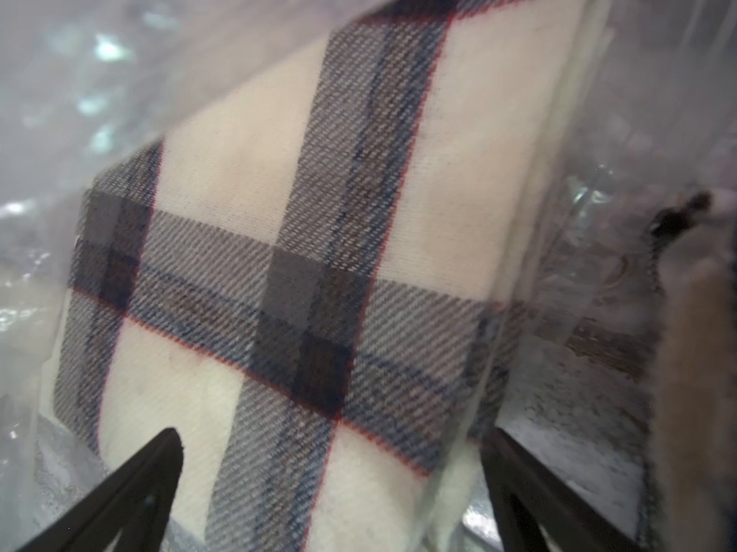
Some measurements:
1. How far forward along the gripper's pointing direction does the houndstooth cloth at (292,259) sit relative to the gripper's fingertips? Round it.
Something like 5 cm.
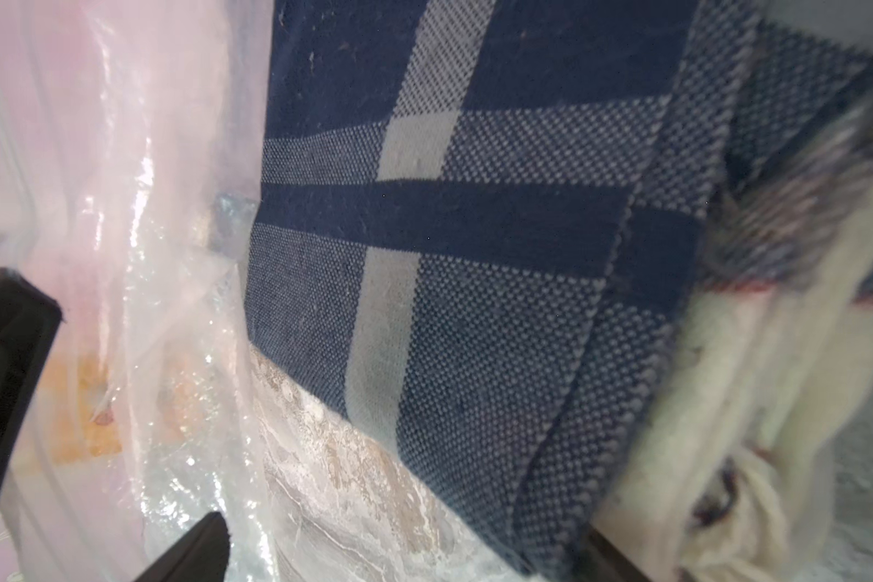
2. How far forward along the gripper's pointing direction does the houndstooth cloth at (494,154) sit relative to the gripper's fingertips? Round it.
Something like 5 cm.
